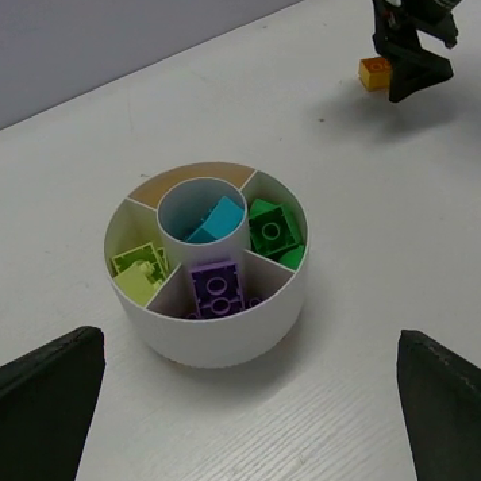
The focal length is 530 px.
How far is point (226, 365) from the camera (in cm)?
40.3
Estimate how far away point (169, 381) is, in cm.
41.9
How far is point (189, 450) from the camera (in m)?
0.39
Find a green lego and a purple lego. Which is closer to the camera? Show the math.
Green lego: pixel (274, 234), depth: about 40.7 cm
Purple lego: pixel (215, 281), depth: about 36.0 cm
Compare the depths: 36.0 < 40.7
Closer: purple lego
